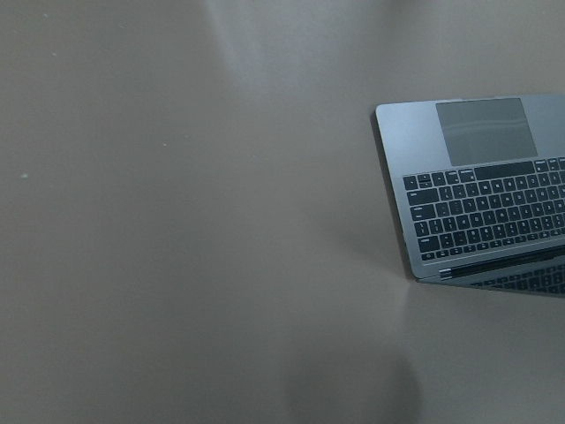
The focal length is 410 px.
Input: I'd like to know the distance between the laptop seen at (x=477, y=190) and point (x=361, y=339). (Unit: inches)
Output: approx 9.2 inches
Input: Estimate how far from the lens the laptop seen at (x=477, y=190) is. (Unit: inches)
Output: 19.9 inches from the camera.
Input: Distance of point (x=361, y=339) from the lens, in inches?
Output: Estimated at 17.3 inches.
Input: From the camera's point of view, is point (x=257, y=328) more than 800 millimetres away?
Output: no
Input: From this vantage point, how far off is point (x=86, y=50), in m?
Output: 0.433 metres or so.
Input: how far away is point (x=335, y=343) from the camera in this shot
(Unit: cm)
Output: Close to 43.1 centimetres.
